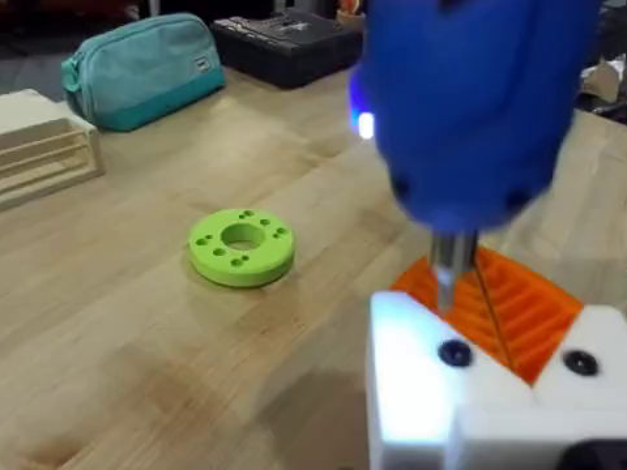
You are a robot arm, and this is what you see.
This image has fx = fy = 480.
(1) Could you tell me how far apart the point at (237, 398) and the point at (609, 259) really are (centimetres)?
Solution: Just about 41.1cm.
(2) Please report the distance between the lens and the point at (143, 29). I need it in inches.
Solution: The point at (143, 29) sits about 23.0in away.
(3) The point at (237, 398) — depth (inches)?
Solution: Maybe 12.3in.
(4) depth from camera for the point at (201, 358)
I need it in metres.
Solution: Looks like 0.335m.
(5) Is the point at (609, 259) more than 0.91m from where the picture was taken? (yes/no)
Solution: No.
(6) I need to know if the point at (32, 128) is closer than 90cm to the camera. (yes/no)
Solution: Yes.
